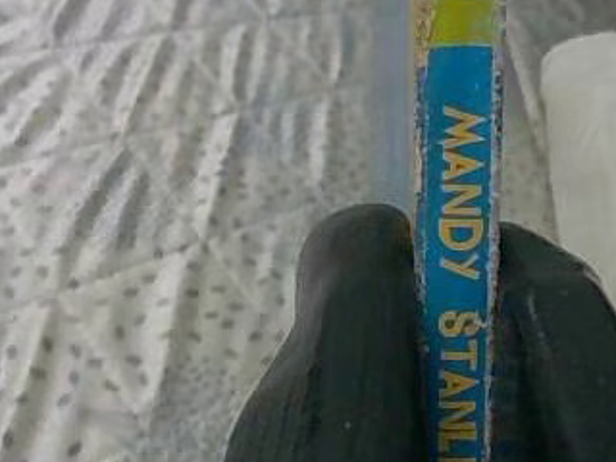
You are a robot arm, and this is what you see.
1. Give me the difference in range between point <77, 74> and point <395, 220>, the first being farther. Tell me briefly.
Looks like 491 mm.
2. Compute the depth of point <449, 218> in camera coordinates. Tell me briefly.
75 mm from the camera.
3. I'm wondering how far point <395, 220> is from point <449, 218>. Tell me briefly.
They're about 17 mm apart.
